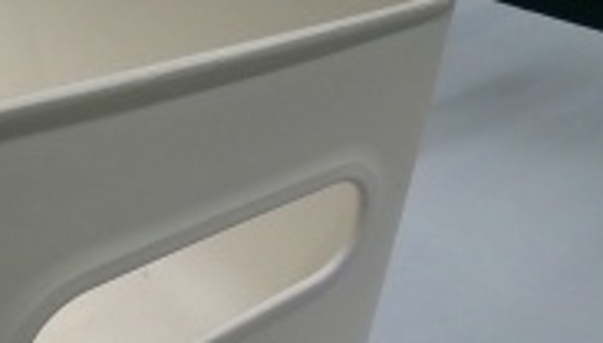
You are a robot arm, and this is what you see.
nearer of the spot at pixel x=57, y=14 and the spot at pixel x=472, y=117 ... the spot at pixel x=57, y=14
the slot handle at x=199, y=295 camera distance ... 0.28 m
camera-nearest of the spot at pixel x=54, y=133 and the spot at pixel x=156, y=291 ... the spot at pixel x=54, y=133
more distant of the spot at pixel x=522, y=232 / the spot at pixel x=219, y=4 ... the spot at pixel x=522, y=232
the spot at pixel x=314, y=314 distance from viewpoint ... 0.18 m
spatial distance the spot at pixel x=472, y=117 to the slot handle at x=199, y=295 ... 0.27 m
